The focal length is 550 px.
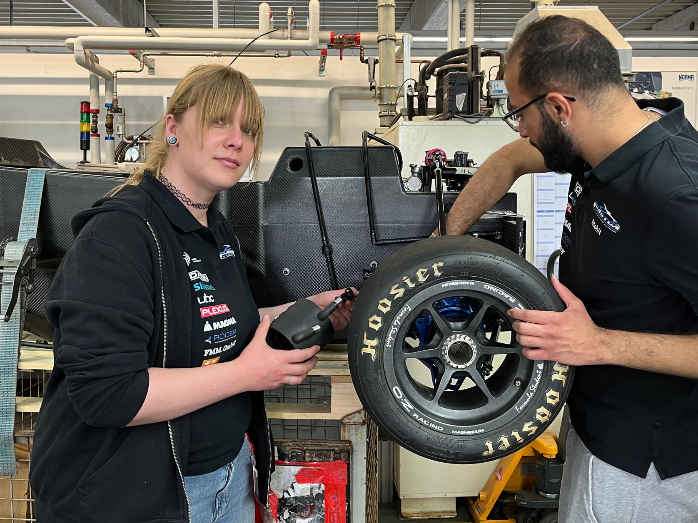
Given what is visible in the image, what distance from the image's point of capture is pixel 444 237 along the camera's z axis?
1.08m

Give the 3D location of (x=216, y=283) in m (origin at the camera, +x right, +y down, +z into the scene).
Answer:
(-0.27, 0.04, 1.10)

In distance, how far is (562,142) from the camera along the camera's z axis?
1134 mm

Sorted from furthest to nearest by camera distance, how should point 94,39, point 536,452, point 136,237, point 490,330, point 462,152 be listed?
point 94,39 → point 536,452 → point 462,152 → point 490,330 → point 136,237

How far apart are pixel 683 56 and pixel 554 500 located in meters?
3.85

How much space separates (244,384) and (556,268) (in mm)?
2385

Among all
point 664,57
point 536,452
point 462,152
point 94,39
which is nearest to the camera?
point 462,152

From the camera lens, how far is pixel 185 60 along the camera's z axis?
4154 millimetres

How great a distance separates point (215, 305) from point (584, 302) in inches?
31.0

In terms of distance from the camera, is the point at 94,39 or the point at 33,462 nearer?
the point at 33,462

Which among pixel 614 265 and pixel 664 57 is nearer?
pixel 614 265

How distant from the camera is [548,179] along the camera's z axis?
8.70 ft

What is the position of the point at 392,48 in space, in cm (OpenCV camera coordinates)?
(23, -113, 290)

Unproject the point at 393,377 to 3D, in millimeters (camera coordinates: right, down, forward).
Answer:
(87, 226, 1065)

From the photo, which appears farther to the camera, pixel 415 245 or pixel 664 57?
pixel 664 57

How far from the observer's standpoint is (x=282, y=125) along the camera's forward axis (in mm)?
4167

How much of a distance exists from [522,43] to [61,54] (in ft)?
13.3

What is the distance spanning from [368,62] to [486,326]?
2.56 metres

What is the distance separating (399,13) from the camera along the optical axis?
7090 millimetres

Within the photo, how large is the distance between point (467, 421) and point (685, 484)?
49 centimetres

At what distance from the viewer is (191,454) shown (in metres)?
1.06

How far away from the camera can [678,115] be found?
112cm

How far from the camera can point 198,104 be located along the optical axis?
3.52 feet
